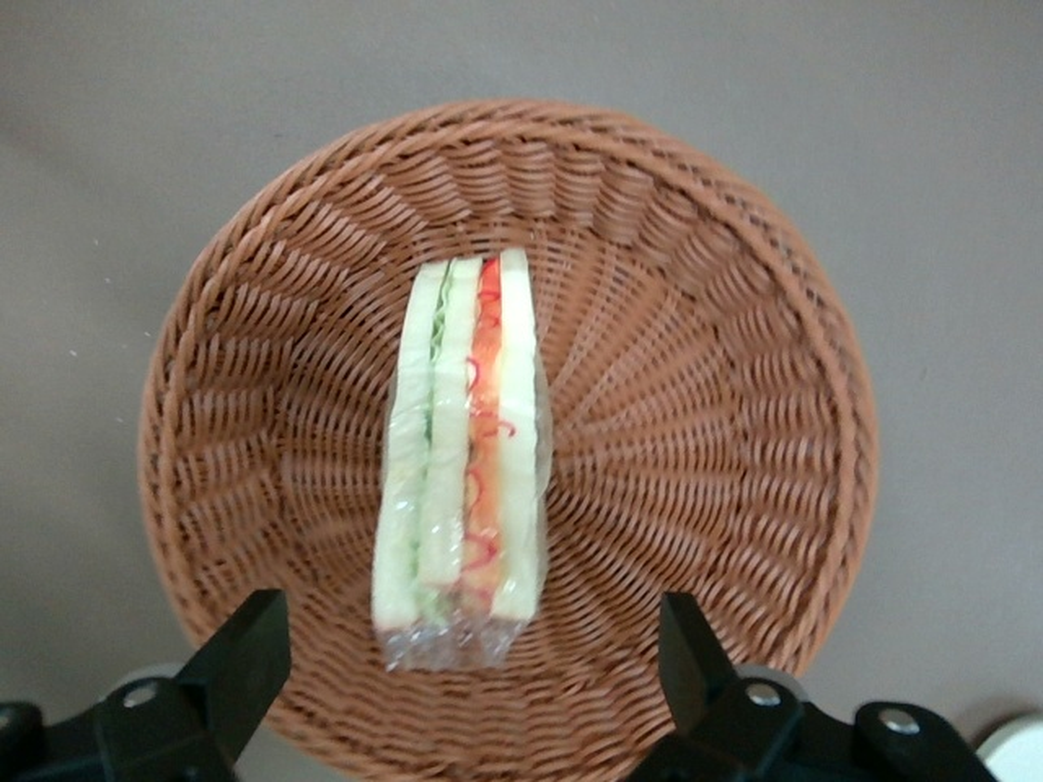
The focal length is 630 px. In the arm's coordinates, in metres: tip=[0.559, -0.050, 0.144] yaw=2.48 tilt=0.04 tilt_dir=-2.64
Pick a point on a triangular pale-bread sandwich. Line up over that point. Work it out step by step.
Triangular pale-bread sandwich: pixel (458, 456)
Where the gripper would land: (482, 574)
Error right in the image ~ -0.008 m
Error up in the image ~ 0.029 m
Image right, in the arm's axes = (cos(yaw), sin(yaw)) = (cos(2.48), sin(2.48)) = (-0.789, 0.614)
Image up, in the arm's axes = (-sin(yaw), cos(yaw)) = (-0.614, -0.789)
Move = error right * image right + error up * image up = -0.008 * (-0.789, 0.614) + 0.029 * (-0.614, -0.789) = (-0.011, -0.028) m
Goal = tip + move = (0.559, -0.050) + (-0.011, -0.028) = (0.548, -0.078) m
Length of the move = sqrt((-0.011)**2 + (-0.028)**2) = 0.030 m
Lined up before moving (within 0.02 m)? 0.030 >= 0.02, so no
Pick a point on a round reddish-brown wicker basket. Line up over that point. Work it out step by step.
Round reddish-brown wicker basket: pixel (701, 326)
Where the gripper would land: (482, 574)
Error right in the image ~ 0.095 m
Error up in the image ~ 0.068 m
Image right, in the arm's axes = (cos(yaw), sin(yaw)) = (cos(2.48), sin(2.48)) = (-0.789, 0.614)
Image up, in the arm's axes = (-sin(yaw), cos(yaw)) = (-0.614, -0.789)
Move = error right * image right + error up * image up = 0.095 * (-0.789, 0.614) + 0.068 * (-0.614, -0.789) = (-0.117, 0.005) m
Goal = tip + move = (0.559, -0.050) + (-0.117, 0.005) = (0.442, -0.045) m
Length of the move = sqrt((-0.117)**2 + 0.005**2) = 0.117 m
Lined up before moving (within 0.02 m)? 0.117 >= 0.02, so no
